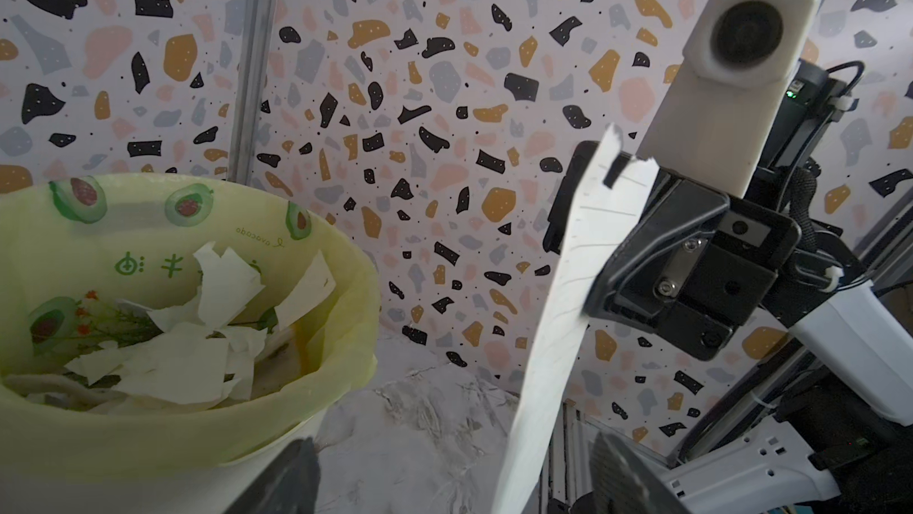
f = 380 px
Prompt: The lined white receipt scrap at (x=314, y=286) is how far from the camera in centimetres? Just the number.
Response: 37.0

Prompt: L/R offset to the lined white receipt scrap at (x=314, y=286) from the tips in centimetres? Just the number. Positive means left.
Response: +13.8

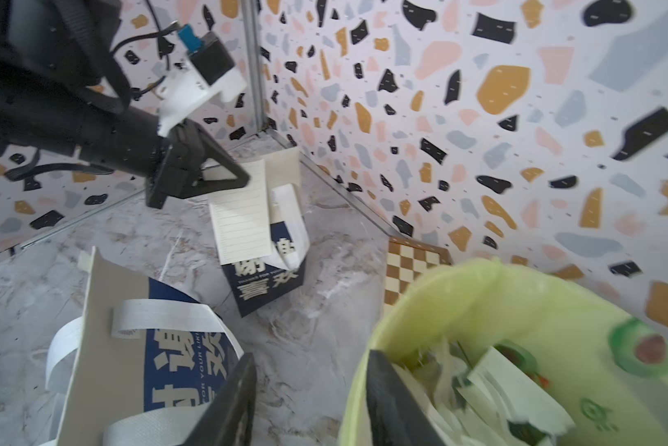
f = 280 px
Prompt: The lined white receipt scrap at (x=238, y=207) is how far from the camera in centimetres? Just the number.
Response: 32.0

Prompt: L/R offset to the lined white receipt scrap at (x=238, y=207) from the tips in centimetres? Just the number. Use signs: + is left.
Response: +9.0

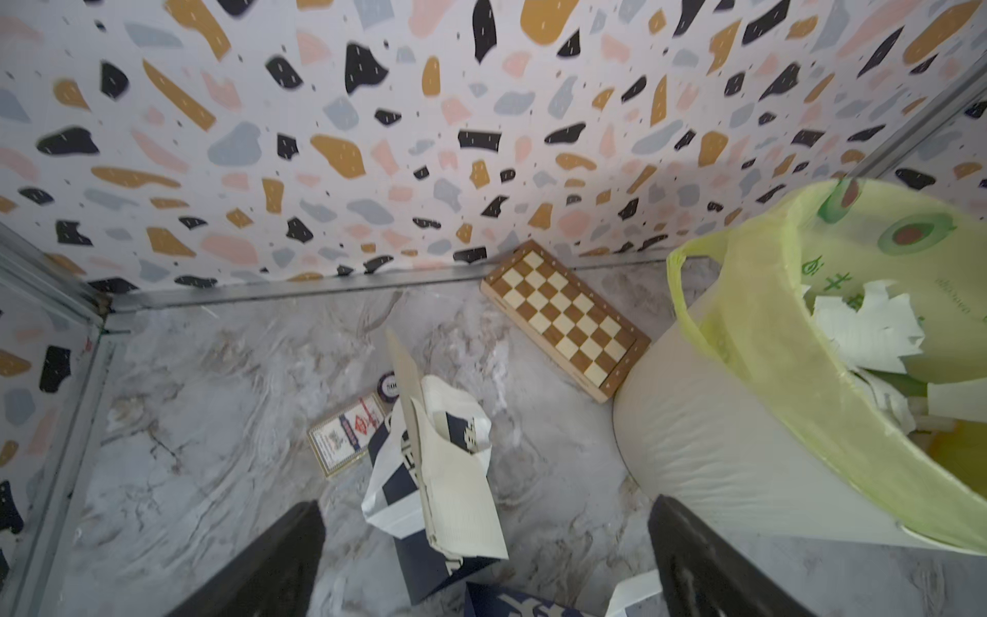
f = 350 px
Prompt: The lined white receipt scrap at (x=875, y=335) is how far from the camera in centimetres? Just the number.
Response: 32.0

Prompt: L/R offset to the lined white receipt scrap at (x=875, y=335) from the tips in centimetres? Just the number. Use signs: + is left.
Response: -36.0

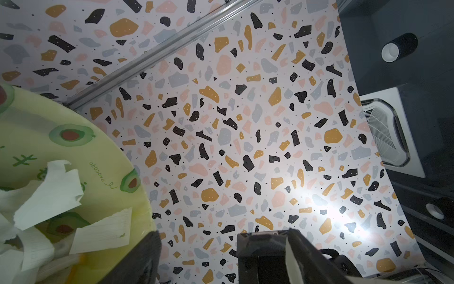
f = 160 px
Prompt: The lined white receipt scrap at (x=104, y=235) is how far from the camera in centimetres? Just the number.
Response: 22.9

Prompt: L/R offset to the lined white receipt scrap at (x=104, y=235) from the tips in centimetres? Just the number. Positive means left.
Response: +17.3

